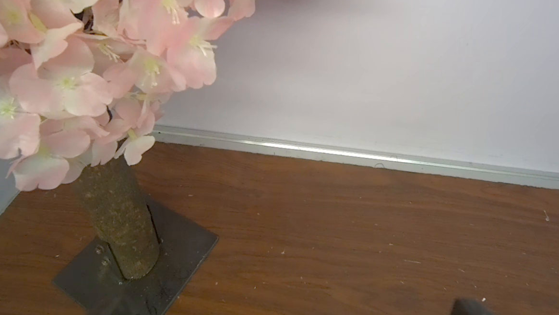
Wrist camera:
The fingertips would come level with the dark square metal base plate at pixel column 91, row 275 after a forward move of 20 centimeters.
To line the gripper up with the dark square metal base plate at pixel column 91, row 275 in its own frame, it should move 23 centimeters left and 24 centimeters down.
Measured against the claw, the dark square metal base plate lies left.
